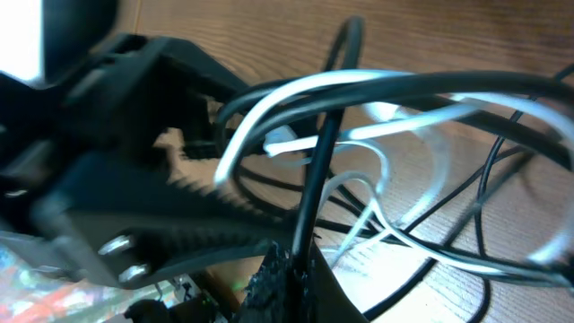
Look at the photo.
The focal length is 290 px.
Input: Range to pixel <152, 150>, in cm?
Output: Approx. 13.8 centimeters.
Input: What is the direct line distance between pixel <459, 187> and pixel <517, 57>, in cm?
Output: Approx. 12.5 centimeters.
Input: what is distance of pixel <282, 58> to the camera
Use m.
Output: Approx. 0.431 meters.
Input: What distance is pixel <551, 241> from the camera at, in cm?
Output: Approx. 23.9 centimeters.
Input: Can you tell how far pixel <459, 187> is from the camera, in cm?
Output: Approx. 28.3 centimeters.
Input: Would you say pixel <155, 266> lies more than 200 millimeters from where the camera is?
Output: No.
